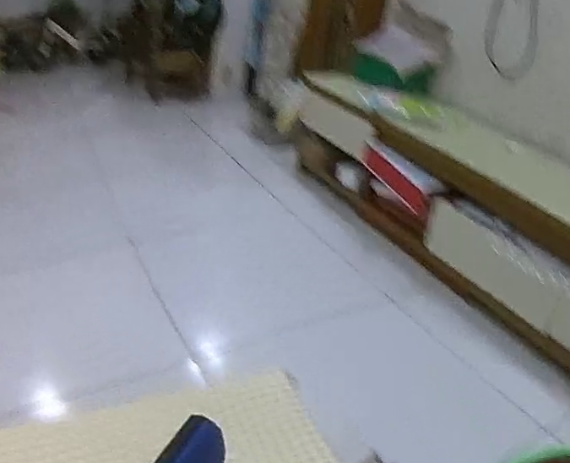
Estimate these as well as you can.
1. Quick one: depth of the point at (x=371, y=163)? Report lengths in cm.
170.9 cm
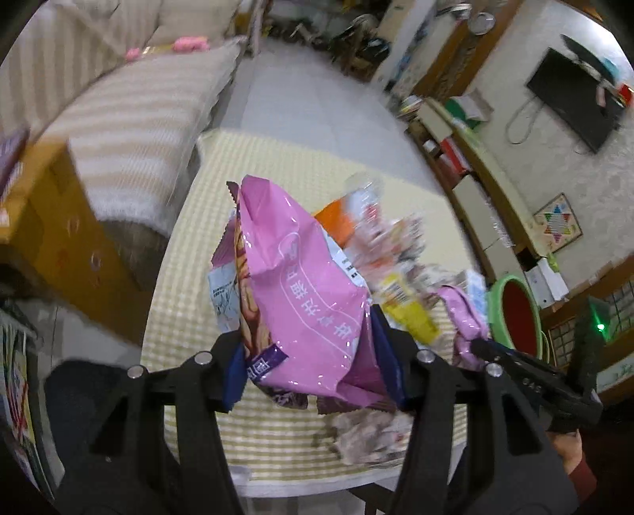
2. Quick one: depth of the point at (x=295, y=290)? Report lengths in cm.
10.0 cm
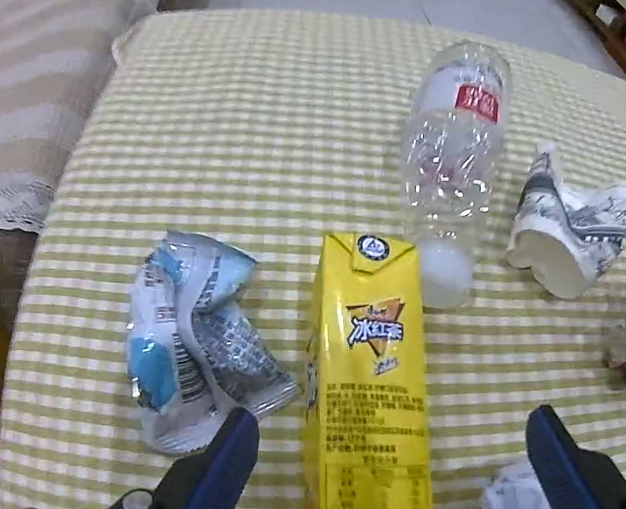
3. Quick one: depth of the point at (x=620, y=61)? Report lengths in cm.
123.2 cm
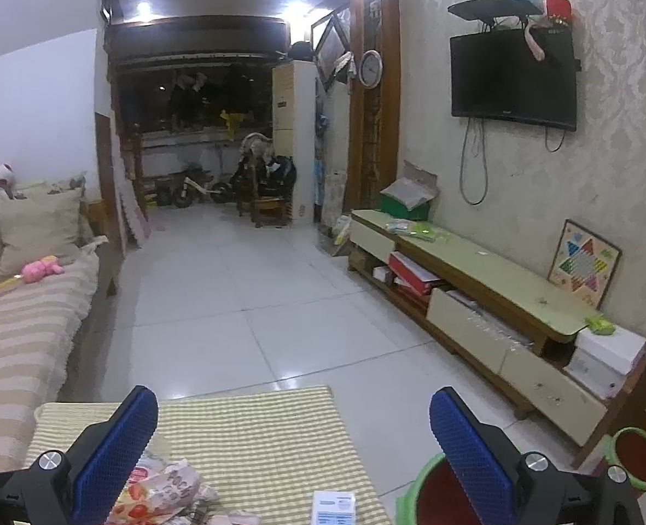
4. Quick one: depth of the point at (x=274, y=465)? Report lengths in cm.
40.7 cm
